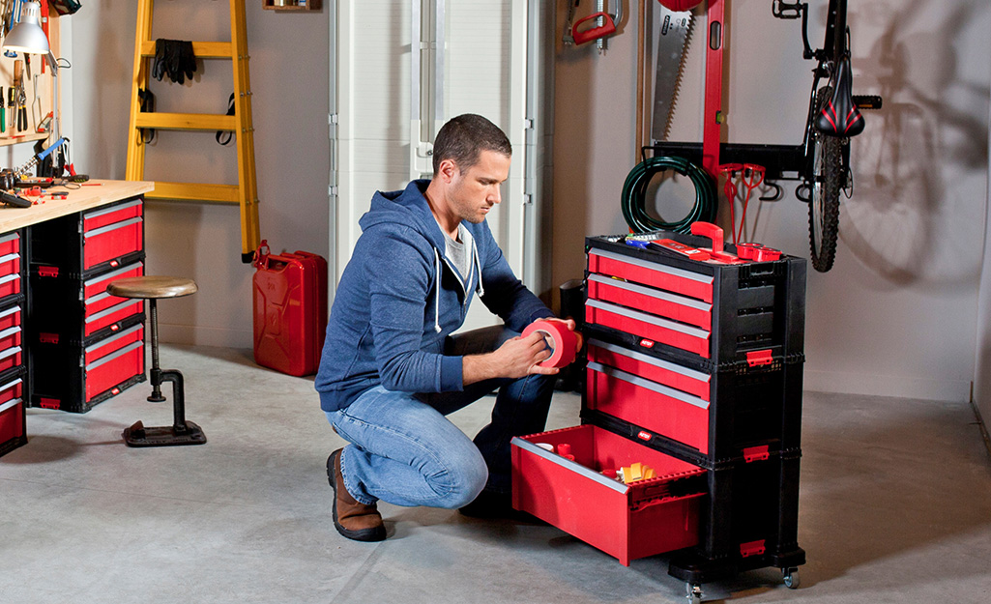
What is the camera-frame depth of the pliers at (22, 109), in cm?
468.0
